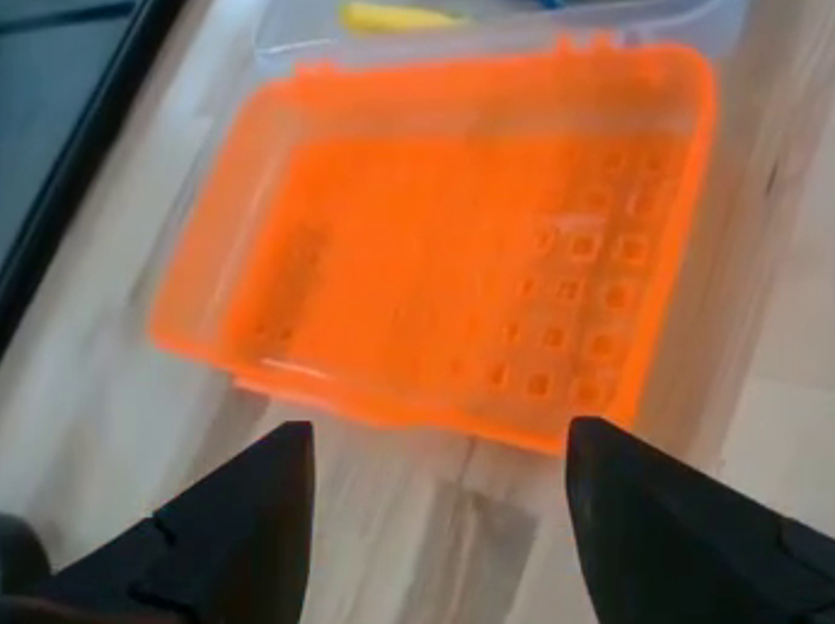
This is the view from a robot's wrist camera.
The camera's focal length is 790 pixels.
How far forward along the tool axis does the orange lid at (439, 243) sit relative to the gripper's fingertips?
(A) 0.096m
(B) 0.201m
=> B
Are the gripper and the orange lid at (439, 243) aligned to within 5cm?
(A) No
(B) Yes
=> B
